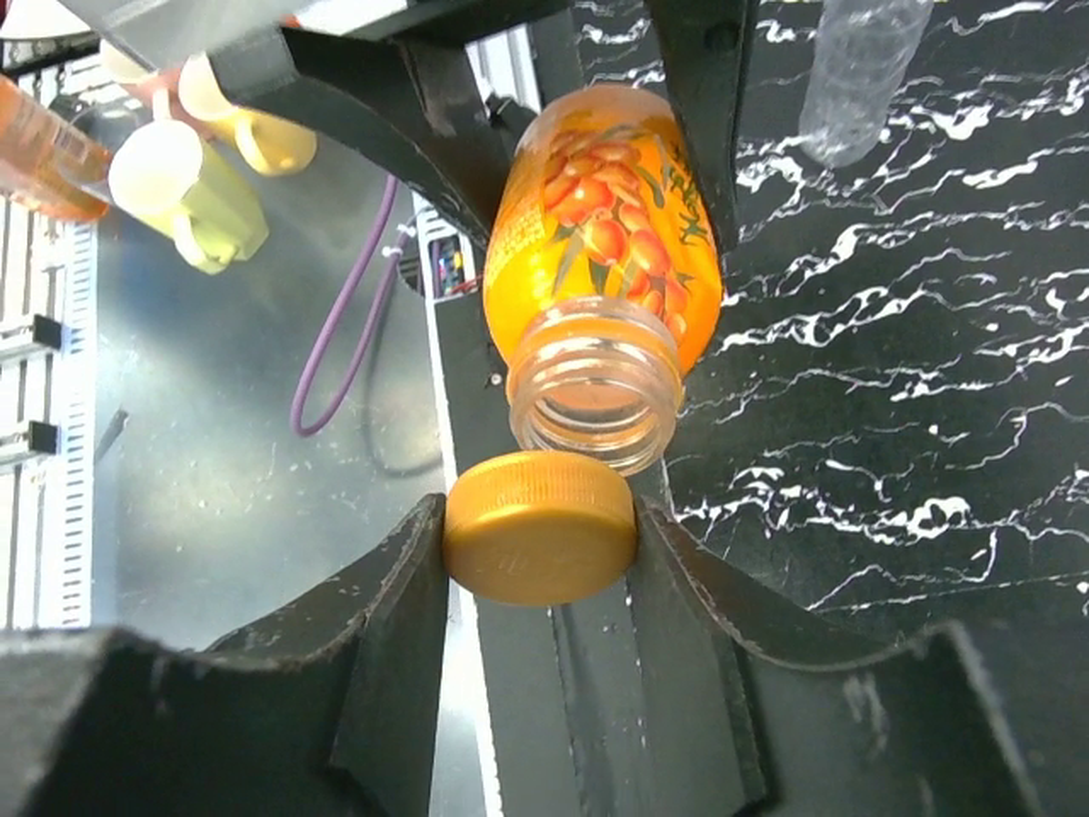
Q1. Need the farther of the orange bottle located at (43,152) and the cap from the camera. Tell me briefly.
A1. Looks like the orange bottle.

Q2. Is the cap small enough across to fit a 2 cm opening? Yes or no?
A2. No

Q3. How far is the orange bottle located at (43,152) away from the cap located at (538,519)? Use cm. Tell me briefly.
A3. 70.6 cm

